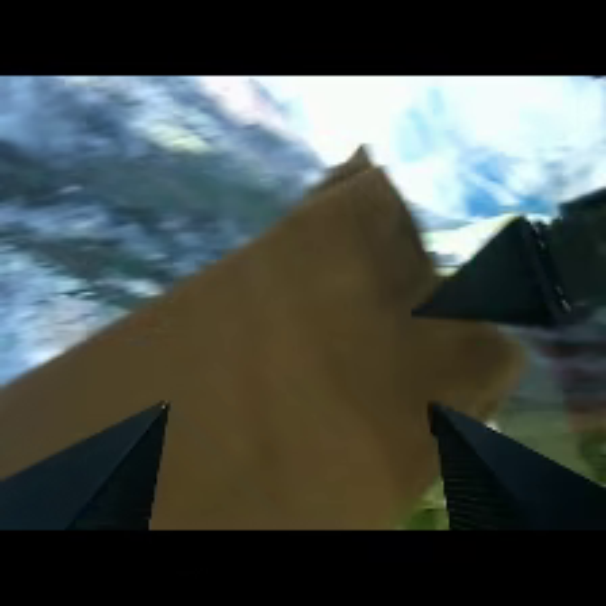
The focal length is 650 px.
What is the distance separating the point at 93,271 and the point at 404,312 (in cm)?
21.2

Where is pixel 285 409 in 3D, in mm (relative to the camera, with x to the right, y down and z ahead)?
(2, 58, 395)

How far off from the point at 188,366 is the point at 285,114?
0.681 feet

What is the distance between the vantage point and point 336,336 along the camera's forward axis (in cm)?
42.8

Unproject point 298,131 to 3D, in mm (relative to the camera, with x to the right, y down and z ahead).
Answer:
(12, -134, 478)

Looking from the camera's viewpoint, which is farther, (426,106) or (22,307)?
(426,106)

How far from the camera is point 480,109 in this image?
1.875 feet

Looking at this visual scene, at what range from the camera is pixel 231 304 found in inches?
15.97

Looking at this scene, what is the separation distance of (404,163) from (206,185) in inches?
6.87

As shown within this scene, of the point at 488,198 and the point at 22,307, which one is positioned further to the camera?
the point at 488,198

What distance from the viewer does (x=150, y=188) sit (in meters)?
0.415

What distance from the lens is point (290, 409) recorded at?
397 millimetres

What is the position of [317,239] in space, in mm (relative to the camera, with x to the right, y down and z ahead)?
(25, -51, 448)

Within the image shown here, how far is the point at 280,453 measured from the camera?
0.384 meters

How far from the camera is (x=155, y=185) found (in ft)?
1.367

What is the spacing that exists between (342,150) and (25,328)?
265 mm

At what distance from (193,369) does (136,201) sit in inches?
4.48

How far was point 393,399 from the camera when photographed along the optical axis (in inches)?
16.73

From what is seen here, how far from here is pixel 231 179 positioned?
443 mm

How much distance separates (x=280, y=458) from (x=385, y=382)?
0.092 m
